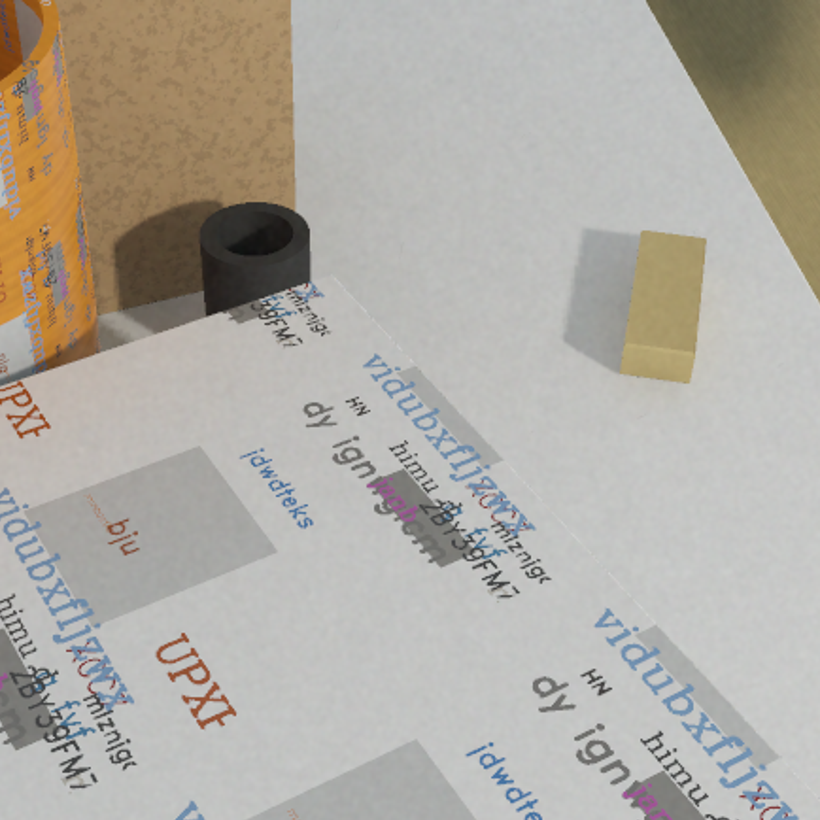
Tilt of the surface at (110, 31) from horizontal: 90°
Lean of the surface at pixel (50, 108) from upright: 0°
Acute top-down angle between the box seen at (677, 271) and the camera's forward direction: 9°
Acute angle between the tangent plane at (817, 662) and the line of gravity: 90°
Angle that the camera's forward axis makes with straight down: 48°
